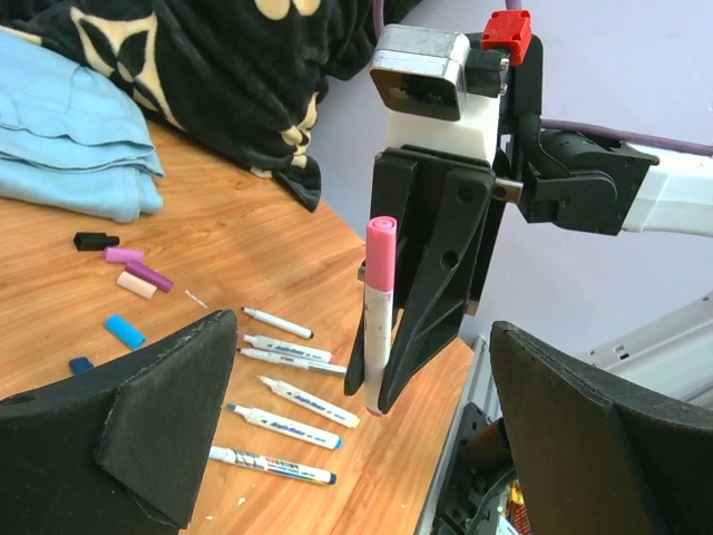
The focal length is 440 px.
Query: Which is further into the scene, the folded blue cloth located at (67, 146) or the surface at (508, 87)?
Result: The folded blue cloth located at (67, 146) is the farther one.
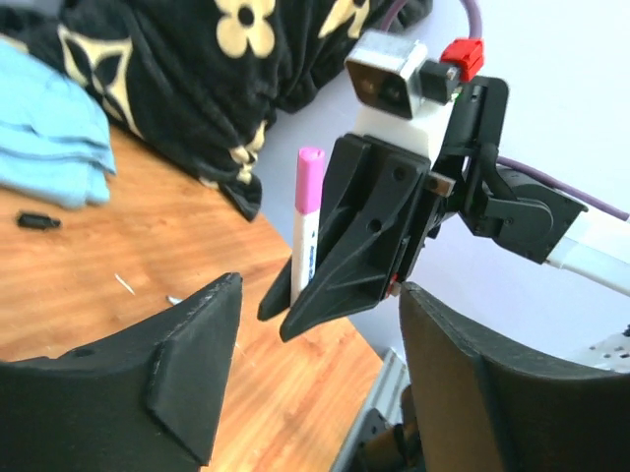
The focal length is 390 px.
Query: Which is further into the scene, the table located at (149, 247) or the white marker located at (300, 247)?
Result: The table is the farther one.
